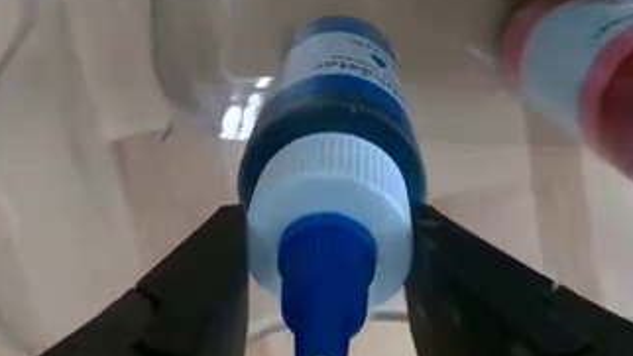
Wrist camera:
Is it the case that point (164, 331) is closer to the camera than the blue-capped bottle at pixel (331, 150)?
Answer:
yes
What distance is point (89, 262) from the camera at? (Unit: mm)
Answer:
The distance from the camera to point (89, 262) is 219 mm.
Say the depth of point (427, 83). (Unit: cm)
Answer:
The distance from the camera to point (427, 83) is 20.2 cm.
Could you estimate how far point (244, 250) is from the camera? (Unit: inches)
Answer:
The distance between the lens and point (244, 250) is 3.6 in.
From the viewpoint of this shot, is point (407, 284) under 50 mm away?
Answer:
no
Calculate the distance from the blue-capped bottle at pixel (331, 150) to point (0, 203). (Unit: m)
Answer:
The blue-capped bottle at pixel (331, 150) and point (0, 203) are 0.154 m apart.
